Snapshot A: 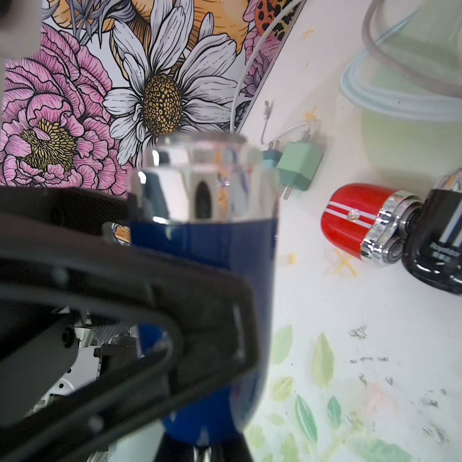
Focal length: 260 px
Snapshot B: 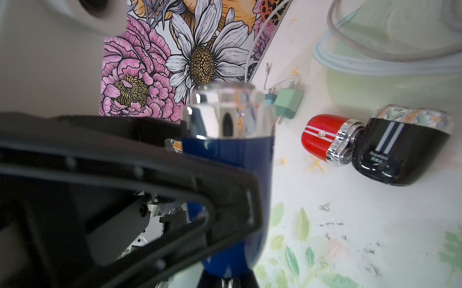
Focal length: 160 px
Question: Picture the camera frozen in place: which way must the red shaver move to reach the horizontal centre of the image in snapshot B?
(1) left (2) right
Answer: (1) left

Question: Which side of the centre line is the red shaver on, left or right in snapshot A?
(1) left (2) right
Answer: (2) right

